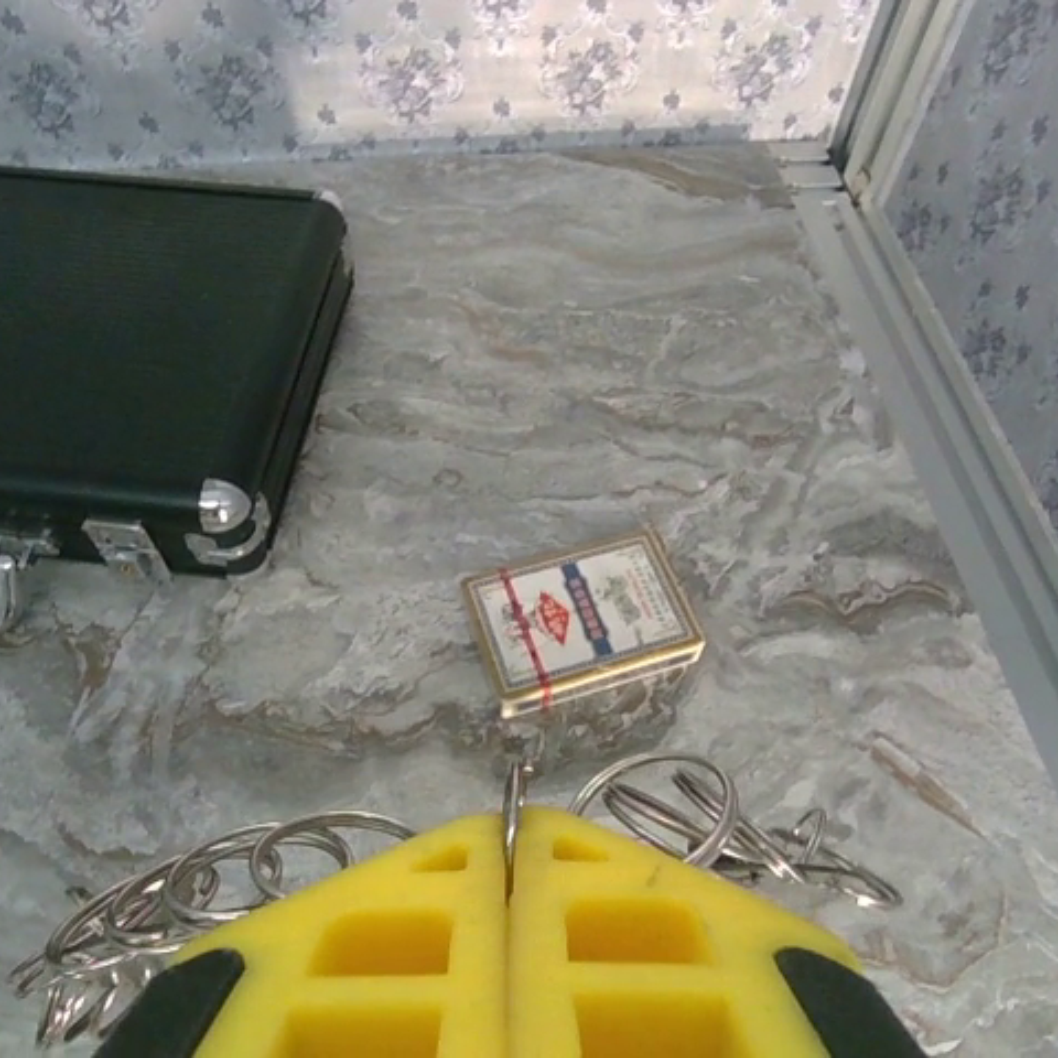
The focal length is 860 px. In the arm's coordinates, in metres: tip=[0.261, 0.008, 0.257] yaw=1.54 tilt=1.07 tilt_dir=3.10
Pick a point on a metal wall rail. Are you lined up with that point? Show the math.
Metal wall rail: at (981, 508)
Where the gripper would land if lowered straight down: (509, 1051)
Error right in the picture ≈ 0.241 m
Error up in the picture ≈ 0.229 m
Picture right, in the arm's axes = (cos(yaw), sin(yaw)) = (cos(1.54), sin(1.54)) = (0.031, 1.000)
Picture up, in the arm's axes = (-sin(yaw), cos(yaw)) = (-1.000, 0.031)
Move = error right · picture right + error up · picture up = 0.241 · (0.031, 1.000) + 0.229 · (-1.000, 0.031) = (-0.222, 0.248) m
Goal = tip + move = (0.261, 0.008) + (-0.222, 0.248) = (0.039, 0.256) m
Length of the move = √((-0.222)² + 0.248²) = 0.333 m
Lined up (within 0.02 m)? 0.333 ≥ 0.02, so no
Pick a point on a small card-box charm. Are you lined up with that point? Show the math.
Small card-box charm: at (583, 620)
Where the gripper would land if lowered straight down: (509, 1051)
Error right in the picture ≈ 0.034 m
Error up in the picture ≈ 0.152 m
Picture right, in the arm's axes = (cos(yaw), sin(yaw)) = (cos(1.54), sin(1.54)) = (0.031, 1.000)
Picture up, in the arm's axes = (-sin(yaw), cos(yaw)) = (-1.000, 0.031)
Move = error right · picture right + error up · picture up = 0.034 · (0.031, 1.000) + 0.152 · (-1.000, 0.031) = (-0.151, 0.039) m
Goal = tip + move = (0.261, 0.008) + (-0.151, 0.039) = (0.110, 0.047) m
Length of the move = √((-0.151)² + 0.039²) = 0.156 m
Lined up (within 0.02 m)? 0.156 ≥ 0.02, so no
